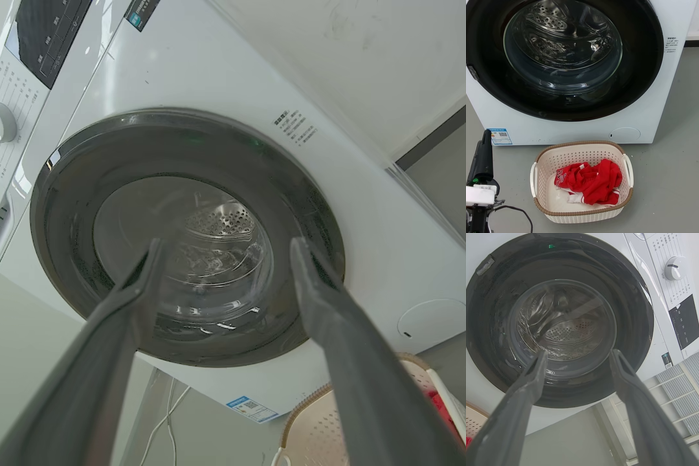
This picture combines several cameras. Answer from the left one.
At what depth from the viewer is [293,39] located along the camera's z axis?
0.841 meters

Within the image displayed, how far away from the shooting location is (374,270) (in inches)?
19.62

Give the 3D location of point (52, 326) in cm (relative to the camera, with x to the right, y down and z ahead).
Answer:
(-71.7, 37.3, 124.5)

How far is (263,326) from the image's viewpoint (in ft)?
1.863

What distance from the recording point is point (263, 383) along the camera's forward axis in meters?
0.702

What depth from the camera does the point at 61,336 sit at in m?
1.247

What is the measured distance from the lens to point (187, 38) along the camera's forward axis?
1.145ft

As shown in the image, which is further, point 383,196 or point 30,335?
point 30,335

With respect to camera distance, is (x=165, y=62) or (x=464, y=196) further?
(x=464, y=196)

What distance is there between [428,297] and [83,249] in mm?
569

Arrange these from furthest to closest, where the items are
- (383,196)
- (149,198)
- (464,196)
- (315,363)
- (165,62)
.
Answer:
1. (464,196)
2. (315,363)
3. (149,198)
4. (383,196)
5. (165,62)

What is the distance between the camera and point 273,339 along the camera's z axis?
57.1 cm

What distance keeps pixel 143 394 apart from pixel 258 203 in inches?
51.51

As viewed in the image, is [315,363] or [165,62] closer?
[165,62]

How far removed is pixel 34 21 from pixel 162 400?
4.744 feet

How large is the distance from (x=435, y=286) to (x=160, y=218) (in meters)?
0.454

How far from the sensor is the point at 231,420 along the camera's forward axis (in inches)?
37.90

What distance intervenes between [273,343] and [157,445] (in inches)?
38.23

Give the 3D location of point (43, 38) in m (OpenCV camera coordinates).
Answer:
(-0.229, -0.237, 0.372)

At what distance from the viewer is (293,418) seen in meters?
0.585

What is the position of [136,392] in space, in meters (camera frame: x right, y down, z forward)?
(-0.409, 0.675, 1.344)

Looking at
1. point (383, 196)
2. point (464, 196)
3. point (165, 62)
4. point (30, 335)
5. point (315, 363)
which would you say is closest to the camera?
point (165, 62)

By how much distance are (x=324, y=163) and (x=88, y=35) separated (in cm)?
32.0
